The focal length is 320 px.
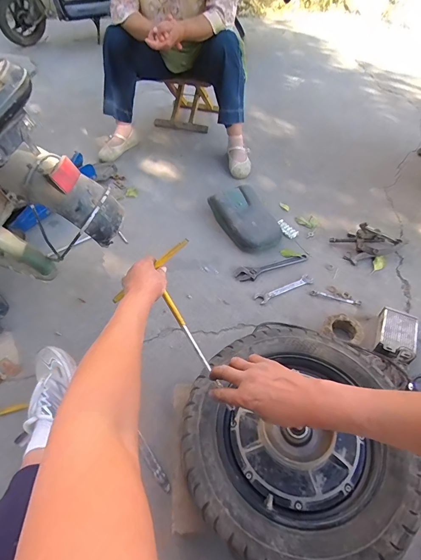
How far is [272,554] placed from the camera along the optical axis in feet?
1.445

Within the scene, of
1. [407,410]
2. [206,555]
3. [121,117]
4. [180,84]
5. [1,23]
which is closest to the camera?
[407,410]

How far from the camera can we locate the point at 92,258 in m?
1.033

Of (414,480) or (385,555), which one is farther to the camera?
(414,480)

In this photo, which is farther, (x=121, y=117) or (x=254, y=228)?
(x=121, y=117)

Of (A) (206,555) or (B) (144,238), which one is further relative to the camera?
(B) (144,238)

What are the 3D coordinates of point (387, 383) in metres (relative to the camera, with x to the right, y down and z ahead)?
(0.318, 0.186, 0.578)

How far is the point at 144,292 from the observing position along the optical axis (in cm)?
46.7

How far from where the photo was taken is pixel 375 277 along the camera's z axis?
982 mm

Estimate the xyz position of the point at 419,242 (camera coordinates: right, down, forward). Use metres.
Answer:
(0.703, -0.127, 1.077)

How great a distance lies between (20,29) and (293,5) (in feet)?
5.916

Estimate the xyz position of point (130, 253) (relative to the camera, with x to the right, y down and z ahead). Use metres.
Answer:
(-0.264, -0.086, 1.059)

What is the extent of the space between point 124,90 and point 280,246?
33.24 inches

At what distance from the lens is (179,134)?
1.517m

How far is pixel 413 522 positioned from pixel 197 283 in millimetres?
700

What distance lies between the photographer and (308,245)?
1.084 m

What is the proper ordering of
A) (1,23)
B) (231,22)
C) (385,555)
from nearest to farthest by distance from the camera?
(385,555) → (231,22) → (1,23)

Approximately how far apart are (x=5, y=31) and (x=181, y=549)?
282.7cm

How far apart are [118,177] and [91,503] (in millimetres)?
1262

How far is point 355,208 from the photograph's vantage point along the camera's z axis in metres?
1.225

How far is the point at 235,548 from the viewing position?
0.450 meters

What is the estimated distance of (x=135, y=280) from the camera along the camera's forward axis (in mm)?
490

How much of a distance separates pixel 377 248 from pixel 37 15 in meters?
2.455
